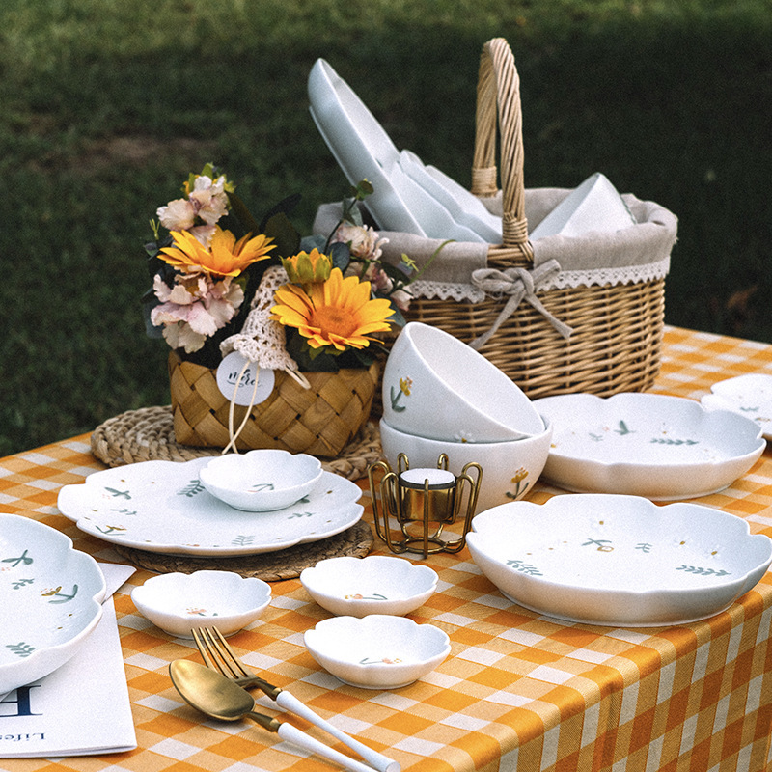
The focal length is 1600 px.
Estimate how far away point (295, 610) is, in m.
1.20
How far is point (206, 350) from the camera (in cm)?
143.6
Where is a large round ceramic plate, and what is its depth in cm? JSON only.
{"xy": [199, 515], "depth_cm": 131.6}
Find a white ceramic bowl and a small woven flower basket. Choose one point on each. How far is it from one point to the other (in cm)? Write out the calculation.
White ceramic bowl: at (647, 445), depth ≈ 147.7 cm
Small woven flower basket: at (273, 415), depth ≈ 141.5 cm
Difference in the image plane ≈ 34.1 cm
Depth difference = 147.7 − 141.5 = 6.2 cm
Straight-line distance = √(difference in the image plane² + depth difference²) = √(34.1² + 6.2²) = 34.7 cm
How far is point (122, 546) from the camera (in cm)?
128.4
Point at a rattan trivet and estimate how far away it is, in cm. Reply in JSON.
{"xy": [163, 443], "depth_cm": 147.7}
